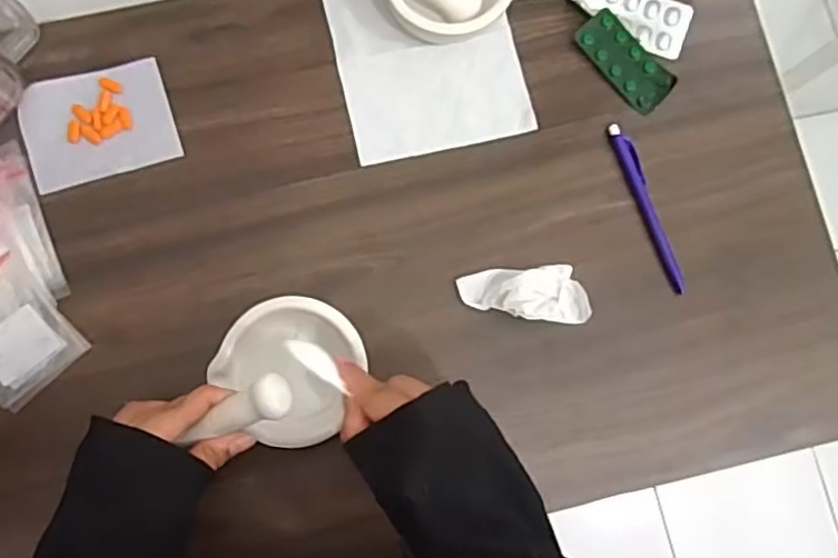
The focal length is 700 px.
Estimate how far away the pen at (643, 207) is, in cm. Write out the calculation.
Opposite edges: (613, 123), (682, 295)
Actual size across the view ≈ 14.1 cm
Size in pixels = √((682 - 613)² + (295 - 123)²) = 185 px
Depth = focal length · actual size / size in pixels = 700 · 14.1 / 185 = 53.4 cm
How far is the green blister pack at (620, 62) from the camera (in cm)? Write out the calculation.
Opposite edges: (583, 23), (662, 102)
Actual size across the view ≈ 8.7 cm
Size in pixels = √((662 - 583)² + (102 - 23)²) = 112 px
Depth = focal length · actual size / size in pixels = 700 · 8.7 / 112 = 54.4 cm
